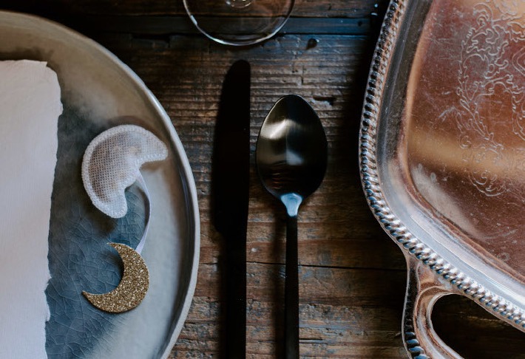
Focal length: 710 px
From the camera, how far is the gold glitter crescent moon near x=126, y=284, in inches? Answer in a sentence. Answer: The range from the camera to the gold glitter crescent moon near x=126, y=284 is 16.9 inches.
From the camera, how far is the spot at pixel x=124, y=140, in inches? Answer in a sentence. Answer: The range from the camera to the spot at pixel x=124, y=140 is 17.1 inches.
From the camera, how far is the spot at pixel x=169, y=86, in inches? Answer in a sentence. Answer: The range from the camera to the spot at pixel x=169, y=86 is 18.4 inches.
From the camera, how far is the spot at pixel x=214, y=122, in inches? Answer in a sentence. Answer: The range from the camera to the spot at pixel x=214, y=122 is 18.2 inches.
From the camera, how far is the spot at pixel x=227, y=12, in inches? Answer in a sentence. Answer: The range from the camera to the spot at pixel x=227, y=12 is 18.8 inches.
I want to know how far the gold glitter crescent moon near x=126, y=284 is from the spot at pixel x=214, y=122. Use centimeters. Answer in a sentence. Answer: The gold glitter crescent moon near x=126, y=284 and the spot at pixel x=214, y=122 sit about 11.8 centimeters from each other.
